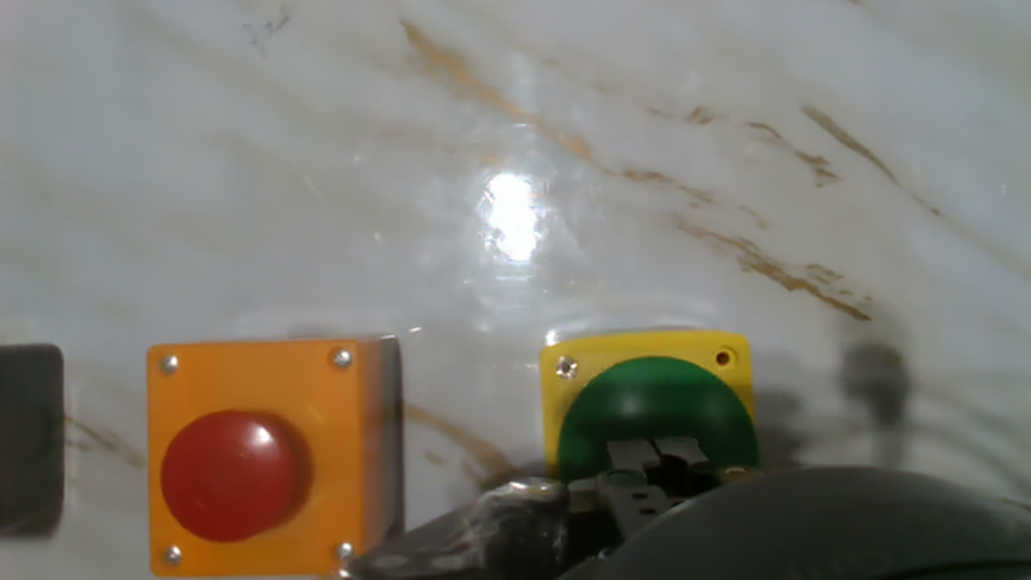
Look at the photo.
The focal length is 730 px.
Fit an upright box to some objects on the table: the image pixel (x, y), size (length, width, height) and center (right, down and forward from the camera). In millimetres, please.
orange box red button: [268, 458], [77, 74, 88], [-85, 56, 266] mm

